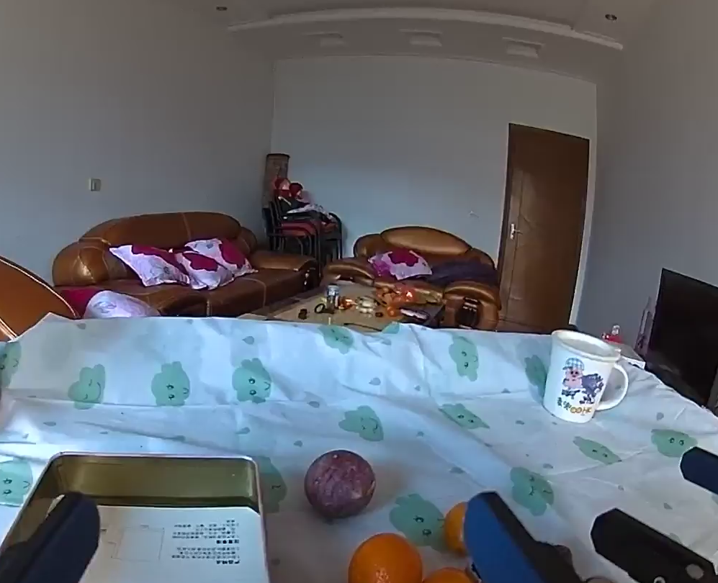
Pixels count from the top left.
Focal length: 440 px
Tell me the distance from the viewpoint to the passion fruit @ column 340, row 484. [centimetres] about 27.9 centimetres
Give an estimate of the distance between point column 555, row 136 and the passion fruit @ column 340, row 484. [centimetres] about 472.3 centimetres
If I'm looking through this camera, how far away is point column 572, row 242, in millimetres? about 4209 millimetres
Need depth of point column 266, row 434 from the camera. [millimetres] about 394 millimetres
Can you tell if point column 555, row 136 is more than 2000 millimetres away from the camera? yes
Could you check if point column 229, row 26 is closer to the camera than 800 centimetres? yes
